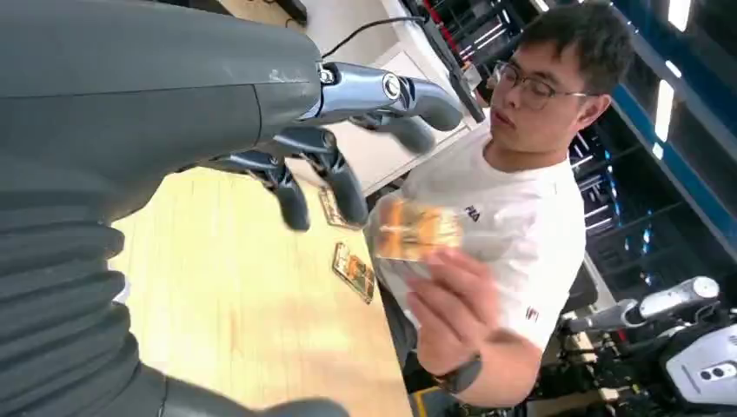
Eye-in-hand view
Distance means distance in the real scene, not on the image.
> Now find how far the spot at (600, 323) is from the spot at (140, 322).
6.9 feet
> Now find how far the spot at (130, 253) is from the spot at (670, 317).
7.2 feet
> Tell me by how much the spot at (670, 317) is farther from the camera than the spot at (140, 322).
4.8 feet
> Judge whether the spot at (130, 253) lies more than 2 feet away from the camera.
No
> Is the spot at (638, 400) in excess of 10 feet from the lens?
No
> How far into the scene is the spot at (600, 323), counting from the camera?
6.0 feet
